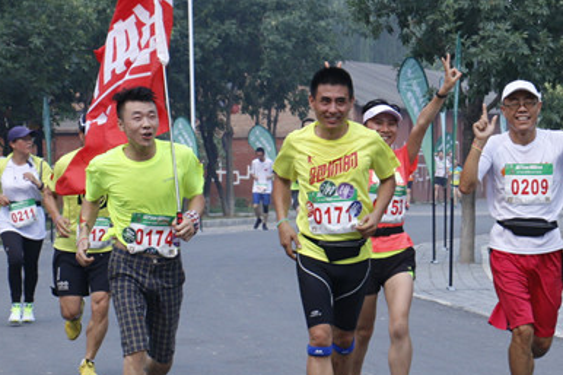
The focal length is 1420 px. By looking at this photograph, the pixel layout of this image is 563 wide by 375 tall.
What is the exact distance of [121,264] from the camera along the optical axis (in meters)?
7.25

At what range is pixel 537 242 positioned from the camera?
25.6ft

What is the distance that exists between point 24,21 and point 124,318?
30877 mm

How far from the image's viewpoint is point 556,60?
69.8ft

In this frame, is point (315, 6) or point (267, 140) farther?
point (315, 6)

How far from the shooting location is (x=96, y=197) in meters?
7.53

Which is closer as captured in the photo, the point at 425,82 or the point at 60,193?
the point at 60,193

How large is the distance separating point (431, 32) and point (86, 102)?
34036mm

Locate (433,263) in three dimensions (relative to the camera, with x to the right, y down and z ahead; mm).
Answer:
(2517, 1254, 23319)

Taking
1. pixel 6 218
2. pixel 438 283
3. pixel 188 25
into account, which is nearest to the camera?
pixel 6 218

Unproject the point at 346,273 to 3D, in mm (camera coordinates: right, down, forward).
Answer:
(333, 442, 7265)

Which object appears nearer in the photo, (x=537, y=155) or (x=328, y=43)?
(x=537, y=155)

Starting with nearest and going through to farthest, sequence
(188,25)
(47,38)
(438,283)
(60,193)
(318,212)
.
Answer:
1. (318,212)
2. (60,193)
3. (438,283)
4. (47,38)
5. (188,25)

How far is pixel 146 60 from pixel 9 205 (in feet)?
17.4

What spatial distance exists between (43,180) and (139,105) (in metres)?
6.09

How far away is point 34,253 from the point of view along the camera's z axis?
45.1ft

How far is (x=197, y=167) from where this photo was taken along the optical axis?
7.65m

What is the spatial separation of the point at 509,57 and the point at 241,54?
128 feet

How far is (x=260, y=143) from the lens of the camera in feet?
135

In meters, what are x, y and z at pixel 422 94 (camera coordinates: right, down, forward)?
(2.11, -1.40, 21.17)

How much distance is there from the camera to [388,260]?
8.11m

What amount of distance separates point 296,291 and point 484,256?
8341mm

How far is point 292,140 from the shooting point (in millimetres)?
7324
